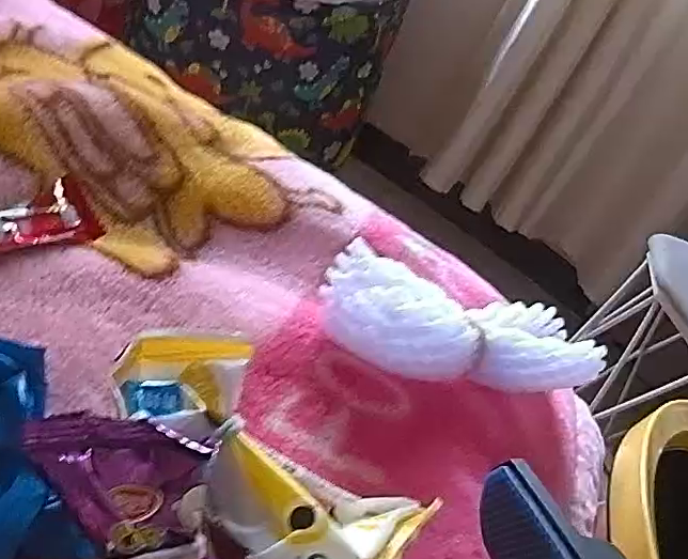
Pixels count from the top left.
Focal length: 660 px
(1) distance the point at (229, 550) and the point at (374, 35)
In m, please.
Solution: Just about 1.084 metres.
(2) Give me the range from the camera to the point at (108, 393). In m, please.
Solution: Its depth is about 0.200 metres.
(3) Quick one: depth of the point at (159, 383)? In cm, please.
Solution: That's 18.7 centimetres.
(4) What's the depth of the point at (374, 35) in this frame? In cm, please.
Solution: Approximately 112.8 centimetres.
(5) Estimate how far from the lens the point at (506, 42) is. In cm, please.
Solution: It's 121.7 centimetres away.
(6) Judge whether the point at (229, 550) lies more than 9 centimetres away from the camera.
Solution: yes
